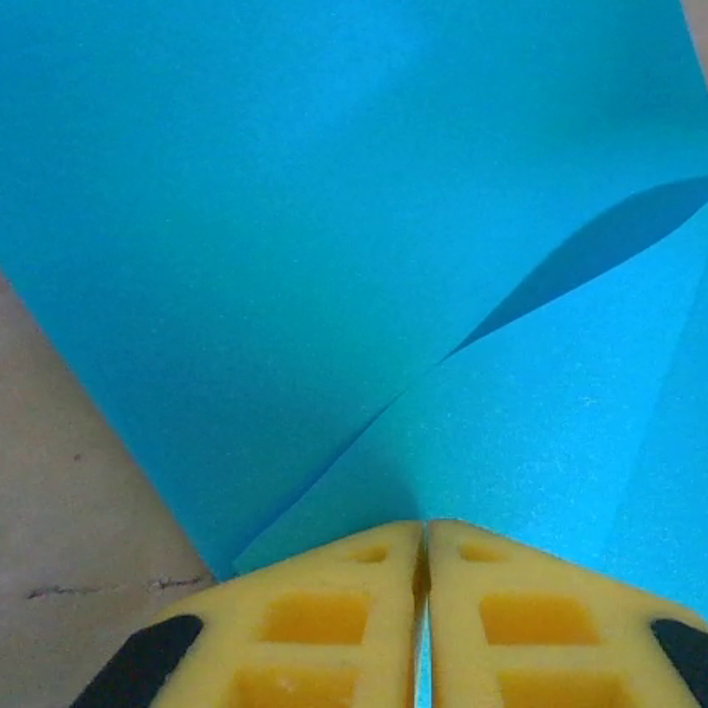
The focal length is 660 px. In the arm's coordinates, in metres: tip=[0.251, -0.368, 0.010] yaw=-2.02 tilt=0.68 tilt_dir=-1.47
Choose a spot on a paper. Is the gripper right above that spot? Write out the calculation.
Paper: pixel (267, 150)
Spot straight below the gripper: (422, 510)
Error right in the image ≈ -0.023 m
Error up in the image ≈ 0.049 m
Image right, in the arm's axes = (cos(yaw), sin(yaw)) = (cos(-2.02), sin(-2.02)) = (-0.434, -0.901)
Image up, in the arm's axes = (-sin(yaw), cos(yaw)) = (0.901, -0.434)
Move = error right · image right + error up · image up = -0.023 · (-0.434, -0.901) + 0.049 · (0.901, -0.434) = (0.054, -0.001) m
Goal = tip + move = (0.251, -0.368) + (0.054, -0.001) = (0.305, -0.369) m
Distance to move = √(0.054² + (-0.001)²) = 0.054 m
Lined up (within 0.02 m)? 0.054 ≥ 0.02, so no
